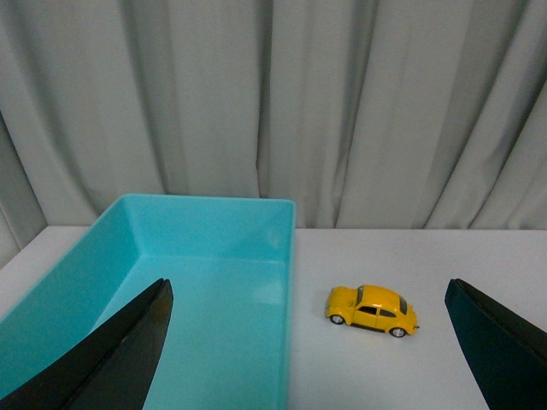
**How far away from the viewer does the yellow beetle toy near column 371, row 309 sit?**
38.4 centimeters, roughly.

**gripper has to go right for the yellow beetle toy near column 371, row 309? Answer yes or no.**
Yes

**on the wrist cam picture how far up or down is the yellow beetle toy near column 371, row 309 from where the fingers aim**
I'd say 22.0 centimeters down.

